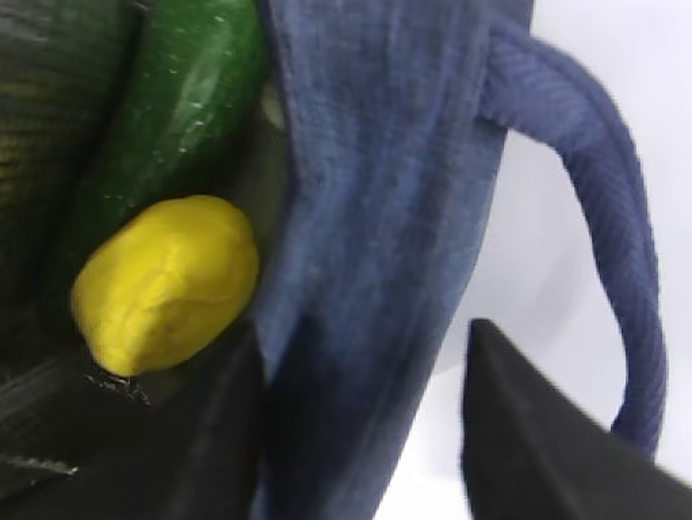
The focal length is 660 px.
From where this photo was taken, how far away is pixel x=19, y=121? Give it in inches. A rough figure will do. The depth is 7 in.
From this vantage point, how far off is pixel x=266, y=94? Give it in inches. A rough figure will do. Maybe 9 in.
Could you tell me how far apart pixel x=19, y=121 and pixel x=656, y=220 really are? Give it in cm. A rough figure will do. Looks like 20 cm.
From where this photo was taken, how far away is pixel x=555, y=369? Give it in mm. Approximately 238 mm.
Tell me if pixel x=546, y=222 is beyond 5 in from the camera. Yes.
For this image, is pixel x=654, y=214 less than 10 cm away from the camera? No.
